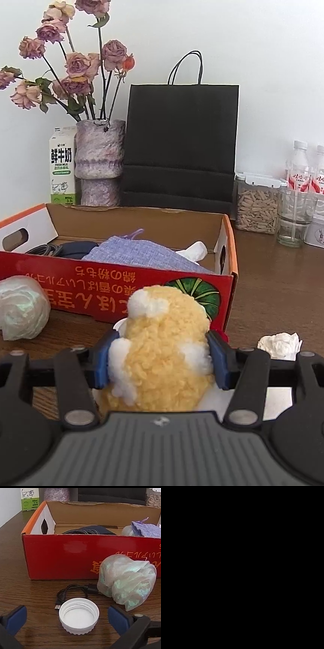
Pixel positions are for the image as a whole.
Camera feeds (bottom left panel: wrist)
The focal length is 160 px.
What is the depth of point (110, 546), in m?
0.192
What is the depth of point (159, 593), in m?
0.201
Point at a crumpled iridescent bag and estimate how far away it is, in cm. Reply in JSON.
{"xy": [126, 580], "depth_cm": 15.7}
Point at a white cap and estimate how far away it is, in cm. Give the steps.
Location: (79, 615)
Edge pixels: (58, 613), (98, 618)
Size in pixels = sqrt((98 - 58)^2 + (618 - 613)^2) = 40 px
Actual size ≈ 4.1 cm
Depth = focal length * actual size / size in pixels = 160 * 4.1 / 40 = 16.4 cm
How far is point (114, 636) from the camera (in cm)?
15.1
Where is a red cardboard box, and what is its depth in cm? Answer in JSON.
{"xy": [60, 559], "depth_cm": 20.4}
